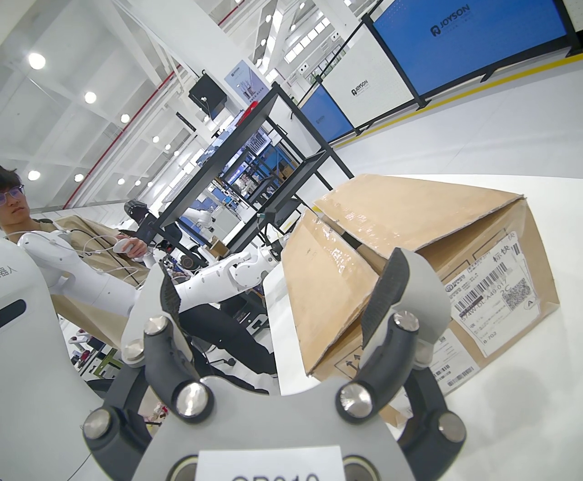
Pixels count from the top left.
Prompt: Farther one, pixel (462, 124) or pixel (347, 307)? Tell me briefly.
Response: The more distant is pixel (462, 124).

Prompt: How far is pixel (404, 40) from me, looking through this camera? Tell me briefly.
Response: I'd say 2.079 meters.

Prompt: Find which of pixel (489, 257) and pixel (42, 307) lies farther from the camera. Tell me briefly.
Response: The farther one is pixel (42, 307).

